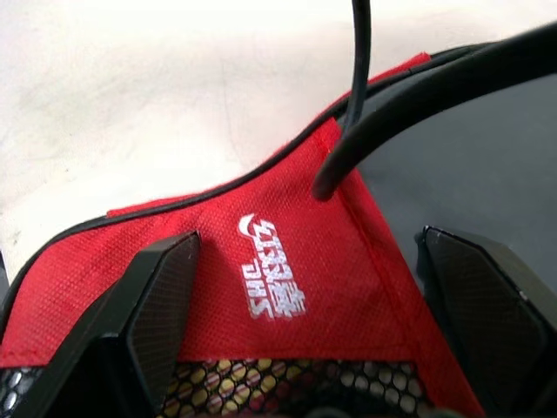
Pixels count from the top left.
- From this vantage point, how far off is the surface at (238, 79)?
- 163 mm or so.
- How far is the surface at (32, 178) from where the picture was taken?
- Somewhere near 139 mm.
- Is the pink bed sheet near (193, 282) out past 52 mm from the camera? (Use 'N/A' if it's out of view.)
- N/A
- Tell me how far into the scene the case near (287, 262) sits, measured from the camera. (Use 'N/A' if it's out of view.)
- About 96 mm.
